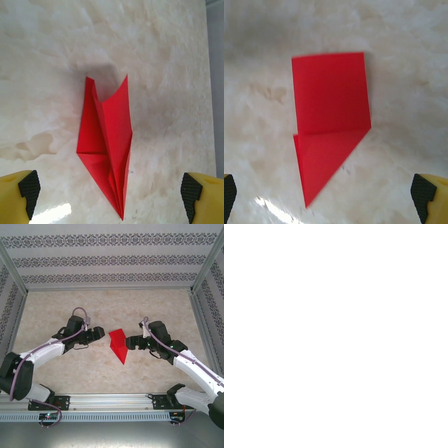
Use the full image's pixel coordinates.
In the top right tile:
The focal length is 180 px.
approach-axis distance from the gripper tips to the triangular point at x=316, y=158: 12.5 cm
